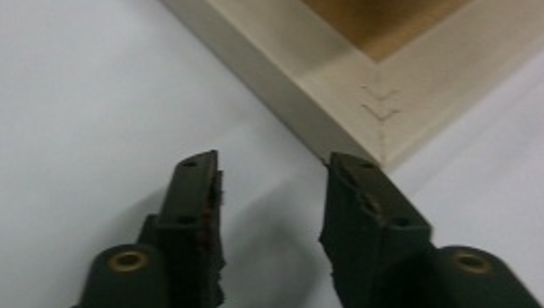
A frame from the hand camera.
point (x=152, y=56) z distance from camera (cm) = 14.9
lens-to-point (x=296, y=74) distance (cm) = 13.2
point (x=395, y=239) depth estimate (cm) = 7.3
distance camera to point (x=374, y=179) (cm) = 8.8
point (x=444, y=93) z-depth (cm) = 14.0
lens-to-point (x=11, y=130) distance (cm) = 12.8
